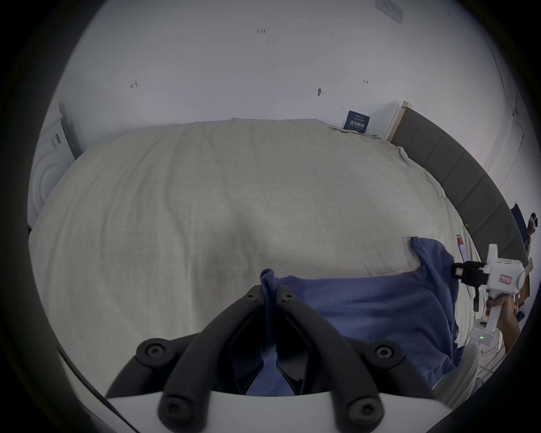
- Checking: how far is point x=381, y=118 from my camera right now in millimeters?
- Its depth is about 768 millimeters.
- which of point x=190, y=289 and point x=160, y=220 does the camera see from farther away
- Point x=160, y=220.
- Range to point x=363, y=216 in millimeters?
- Roughly 336 millimeters.
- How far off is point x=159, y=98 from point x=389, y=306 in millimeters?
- They're about 1122 millimeters apart.
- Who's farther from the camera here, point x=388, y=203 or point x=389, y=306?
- Point x=388, y=203 is further.
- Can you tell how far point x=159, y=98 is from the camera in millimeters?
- The camera is 525 millimeters from point x=159, y=98.
